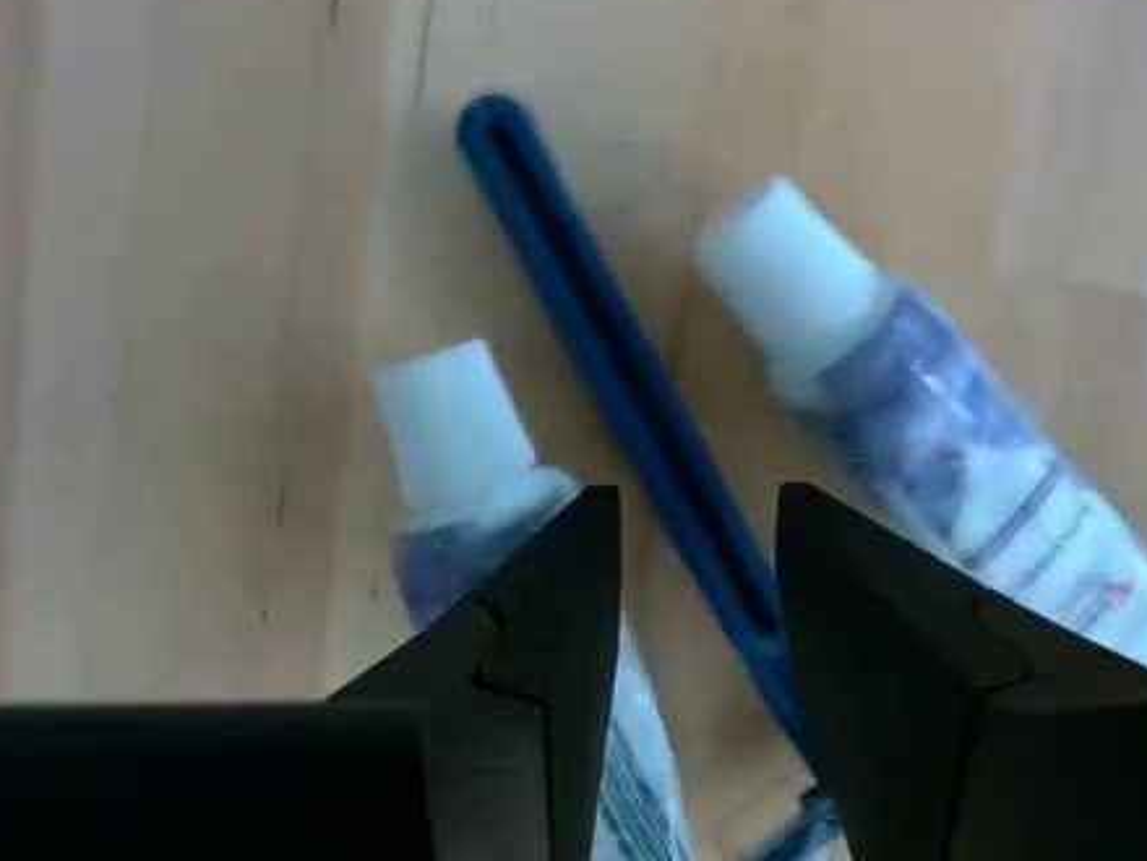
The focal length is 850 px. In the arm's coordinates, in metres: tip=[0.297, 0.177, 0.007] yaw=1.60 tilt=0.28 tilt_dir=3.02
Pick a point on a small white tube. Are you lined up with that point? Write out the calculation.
Small white tube: at (488, 502)
Spot straight below the gripper: (708, 519)
Offset right in the image ≈ -0.029 m
Offset up in the image ≈ 0.005 m
Image right, in the arm's axes = (cos(yaw), sin(yaw)) = (cos(1.60), sin(1.60)) = (-0.029, 1.000)
Image up, in the arm's axes = (-sin(yaw), cos(yaw)) = (-1.000, -0.029)
Move = offset right · image right + offset up · image up = -0.029 · (-0.029, 1.000) + 0.005 · (-1.000, -0.029) = (-0.004, -0.029) m
New position = tip + move = (0.297, 0.177) + (-0.004, -0.029) = (0.293, 0.148) m
Length of the move = √((-0.004)² + (-0.029)²) = 0.029 m
Lined up (within 0.02 m)? 0.029 ≥ 0.02, so no
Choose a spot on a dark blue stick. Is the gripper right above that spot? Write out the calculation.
Dark blue stick: at (616, 379)
Spot straight below the gripper: (708, 519)
Offset right in the image ≈ -0.012 m
Offset up in the image ≈ 0.019 m
Image right, in the arm's axes = (cos(yaw), sin(yaw)) = (cos(1.60), sin(1.60)) = (-0.029, 1.000)
Image up, in the arm's axes = (-sin(yaw), cos(yaw)) = (-1.000, -0.029)
Move = offset right · image right + offset up · image up = -0.012 · (-0.029, 1.000) + 0.019 · (-1.000, -0.029) = (-0.019, -0.013) m
New position = tip + move = (0.297, 0.177) + (-0.019, -0.013) = (0.278, 0.164) m
Length of the move = √((-0.019)² + (-0.013)²) = 0.023 m
Lined up (within 0.02 m)? 0.023 ≥ 0.02, so no
